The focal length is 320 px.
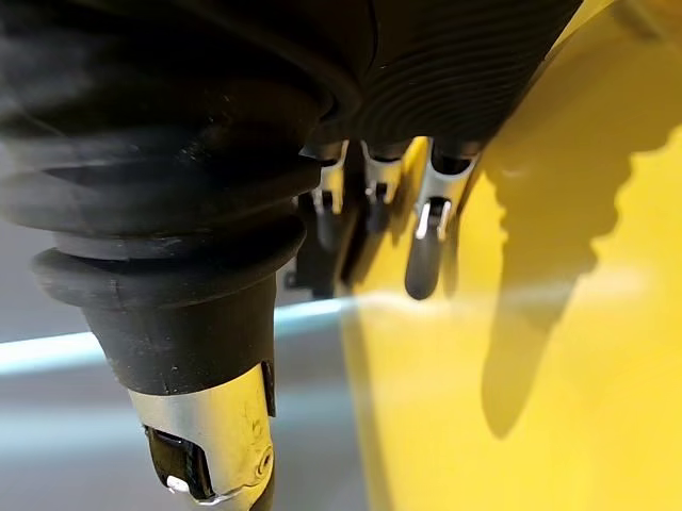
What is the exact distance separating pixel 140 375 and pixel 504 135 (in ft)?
0.512

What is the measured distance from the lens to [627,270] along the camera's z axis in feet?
0.331

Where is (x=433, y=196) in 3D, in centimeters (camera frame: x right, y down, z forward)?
(4.3, -3.1, 13.7)

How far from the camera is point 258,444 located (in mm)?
80

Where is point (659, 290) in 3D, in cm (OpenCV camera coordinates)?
(9.5, 0.6, 9.3)

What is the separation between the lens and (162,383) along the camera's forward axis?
6.5 centimetres

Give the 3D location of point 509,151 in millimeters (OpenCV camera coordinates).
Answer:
(75, -50, 137)

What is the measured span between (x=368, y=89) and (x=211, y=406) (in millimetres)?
82

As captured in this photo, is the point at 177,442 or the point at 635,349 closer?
the point at 177,442

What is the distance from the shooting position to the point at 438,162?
0.126 m

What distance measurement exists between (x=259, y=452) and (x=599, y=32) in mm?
156

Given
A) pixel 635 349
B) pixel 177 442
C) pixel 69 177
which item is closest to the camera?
pixel 69 177

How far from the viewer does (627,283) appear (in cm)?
10.1

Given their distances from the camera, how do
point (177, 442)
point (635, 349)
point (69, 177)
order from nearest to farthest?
point (69, 177)
point (177, 442)
point (635, 349)

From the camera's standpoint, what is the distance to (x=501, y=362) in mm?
153

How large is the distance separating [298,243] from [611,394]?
0.383 feet

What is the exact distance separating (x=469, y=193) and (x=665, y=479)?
119 mm

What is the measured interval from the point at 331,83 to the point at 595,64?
0.313 feet

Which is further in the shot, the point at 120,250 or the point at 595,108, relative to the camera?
the point at 595,108

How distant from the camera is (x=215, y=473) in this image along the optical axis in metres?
0.075

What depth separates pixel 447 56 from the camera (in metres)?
0.071

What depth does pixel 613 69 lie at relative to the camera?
0.095 metres

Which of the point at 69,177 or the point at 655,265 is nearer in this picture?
the point at 69,177
